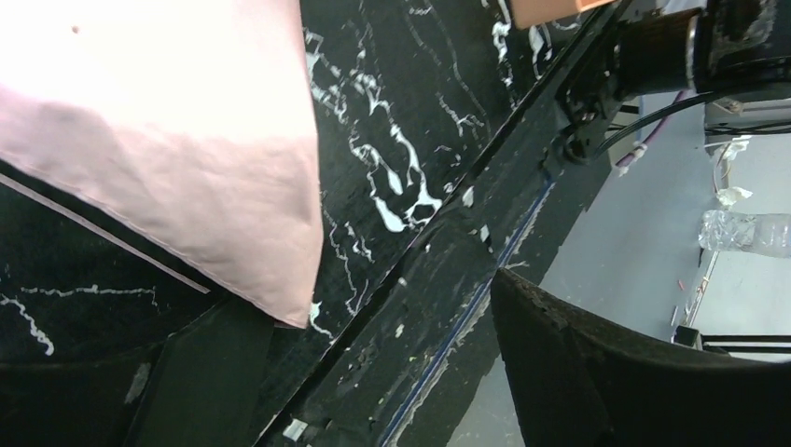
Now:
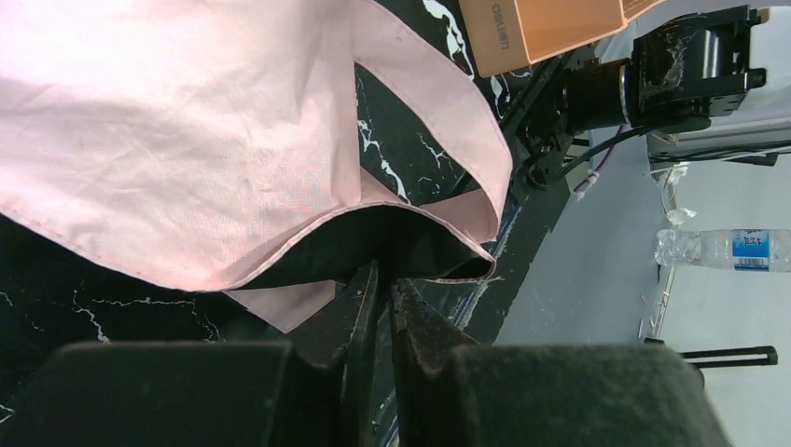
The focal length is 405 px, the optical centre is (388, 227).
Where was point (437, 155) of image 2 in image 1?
[459, 120]
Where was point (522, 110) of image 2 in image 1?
[565, 69]
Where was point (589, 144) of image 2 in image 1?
[639, 112]
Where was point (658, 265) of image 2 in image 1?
[700, 249]
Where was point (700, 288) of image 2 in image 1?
[739, 269]
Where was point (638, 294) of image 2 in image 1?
[675, 280]
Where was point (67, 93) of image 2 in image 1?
out of view
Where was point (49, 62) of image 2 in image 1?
out of view
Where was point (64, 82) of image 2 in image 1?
out of view
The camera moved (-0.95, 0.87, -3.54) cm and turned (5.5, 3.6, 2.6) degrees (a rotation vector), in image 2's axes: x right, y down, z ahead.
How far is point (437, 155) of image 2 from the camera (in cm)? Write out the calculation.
Match in image 1: (459, 120)
Lens distortion: small
Without the rotation = (459, 120) rotated by (-5.5, -3.6, -2.6) degrees = (428, 159)
Disparity in x = 428 - 437 = -9 px, too small to triangulate
Estimated depth ≈ 28.6 cm
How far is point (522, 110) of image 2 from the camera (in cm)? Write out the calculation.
Match in image 1: (565, 69)
Lens distortion: small
Without the rotation = (565, 69) rotated by (-5.5, -3.6, -2.6) degrees = (524, 109)
Disparity in x = 524 - 522 = 2 px, too small to triangulate
Estimated depth ≈ 36.3 cm
